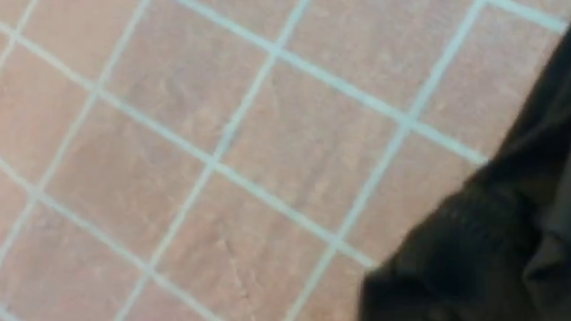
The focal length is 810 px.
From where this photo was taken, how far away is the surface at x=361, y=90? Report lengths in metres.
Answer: Somewhere near 0.208 m.
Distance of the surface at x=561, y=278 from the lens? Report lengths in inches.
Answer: It's about 7.2 in away.
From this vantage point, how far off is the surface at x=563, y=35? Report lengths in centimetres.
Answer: Somewhere near 19.2 cm.
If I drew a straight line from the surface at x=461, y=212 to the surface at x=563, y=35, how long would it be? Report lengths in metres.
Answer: Around 0.047 m, point to point.
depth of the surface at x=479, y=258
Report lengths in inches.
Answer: About 7.6 in.
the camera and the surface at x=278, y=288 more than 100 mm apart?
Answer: Yes
